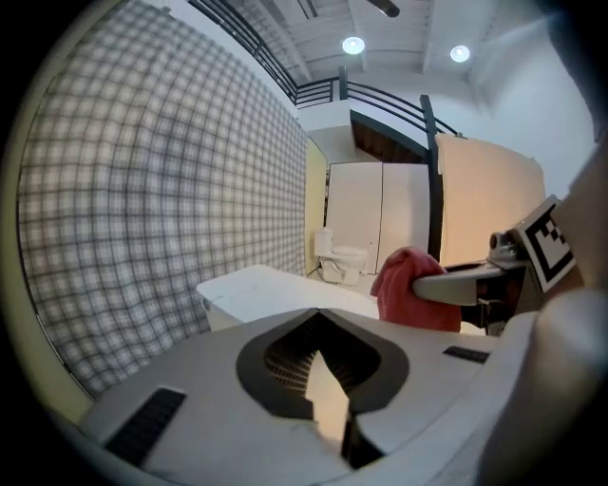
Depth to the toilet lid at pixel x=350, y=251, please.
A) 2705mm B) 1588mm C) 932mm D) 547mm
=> B
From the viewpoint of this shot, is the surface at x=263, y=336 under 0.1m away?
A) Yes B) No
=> A
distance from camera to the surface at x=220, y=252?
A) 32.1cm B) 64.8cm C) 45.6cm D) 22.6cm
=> B
